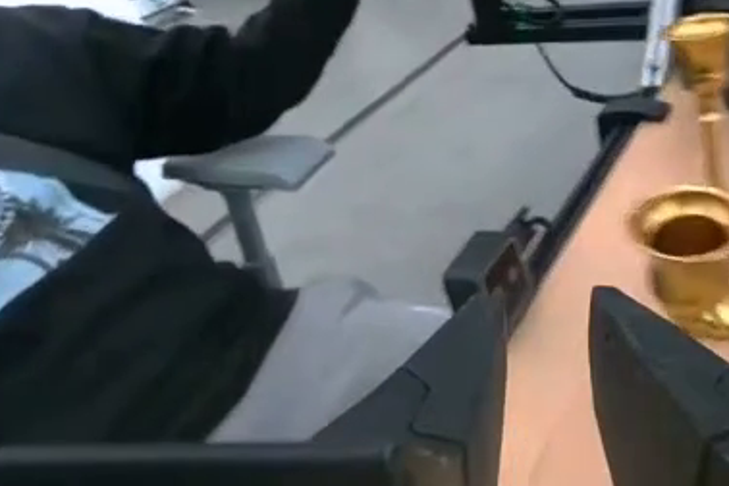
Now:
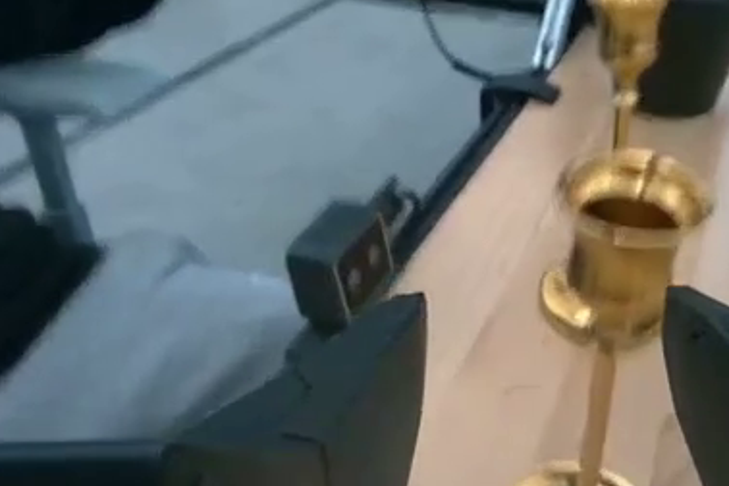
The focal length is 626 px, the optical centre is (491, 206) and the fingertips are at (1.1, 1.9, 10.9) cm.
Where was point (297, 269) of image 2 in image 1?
[453, 290]
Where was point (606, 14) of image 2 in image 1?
[683, 50]
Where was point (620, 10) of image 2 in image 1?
[693, 46]
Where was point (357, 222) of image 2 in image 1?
[495, 249]
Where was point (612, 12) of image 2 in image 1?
[687, 48]
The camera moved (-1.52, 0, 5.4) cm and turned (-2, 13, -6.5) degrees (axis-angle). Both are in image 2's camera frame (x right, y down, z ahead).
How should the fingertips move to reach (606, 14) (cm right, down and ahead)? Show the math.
In image 1: (683, 50)
Lens distortion: small
Without the rotation = (683, 50) rotated by (2, -13, 6.5) degrees = (553, 48)
Shift in x = 553 - 606 = -53 px
Pixels from centre = 553 - 491 = 62 px
Depth = (focal length * move right - pixels from centre * move ahead) / shift = (626 * (-1.52) - 62 * 5.4) / (-53) = (-951.52 - 334.8) / (-53) = -1286.32 / (-53) = 24.3 cm
Right of the camera = (x - centre x) * depth / focal length = (606 - 491) * 24.3 / 626 = 4.5 cm
Down from the camera = (y - centre y) * depth / focal length = (14 - 206) * 24.3 / 626 = -7.5 cm
From the fingertips = (right, down, depth) - fingertips = (4.5, -7.5, 24.3) - (1.1, 1.9, 10.9) = (3.4, -9.4, 13.4) cm
Between the fingers? no
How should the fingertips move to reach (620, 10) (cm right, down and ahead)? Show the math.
In image 1: (693, 46)
Lens distortion: small
Without the rotation = (693, 46) rotated by (2, -13, 6.5) degrees = (563, 46)
Shift in x = 563 - 620 = -57 px
Pixels from centre = 563 - 491 = 72 px
Depth = (focal length * move right - pixels from centre * move ahead) / shift = (626 * (-1.52) - 72 * 5.4) / (-57) = (-951.52 - 388.8) / (-57) = -1340.32 / (-57) = 23.5 cm
Right of the camera = (x - centre x) * depth / focal length = (620 - 491) * 23.5 / 626 = 4.8 cm
Down from the camera = (y - centre y) * depth / focal length = (10 - 206) * 23.5 / 626 = -7.4 cm
From the fingertips = (right, down, depth) - fingertips = (4.8, -7.4, 23.5) - (1.1, 1.9, 10.9) = (3.7, -9.3, 12.6) cm
Between the fingers? no
